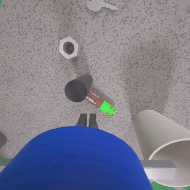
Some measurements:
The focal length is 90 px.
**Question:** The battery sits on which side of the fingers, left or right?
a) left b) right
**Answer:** b)

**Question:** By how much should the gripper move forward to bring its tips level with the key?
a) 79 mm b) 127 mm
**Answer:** a)

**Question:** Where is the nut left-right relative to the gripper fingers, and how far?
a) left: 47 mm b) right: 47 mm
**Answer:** a)

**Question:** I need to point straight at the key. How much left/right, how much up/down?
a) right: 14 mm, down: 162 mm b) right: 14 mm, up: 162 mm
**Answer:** b)

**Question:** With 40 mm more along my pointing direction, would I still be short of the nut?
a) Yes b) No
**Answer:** a)

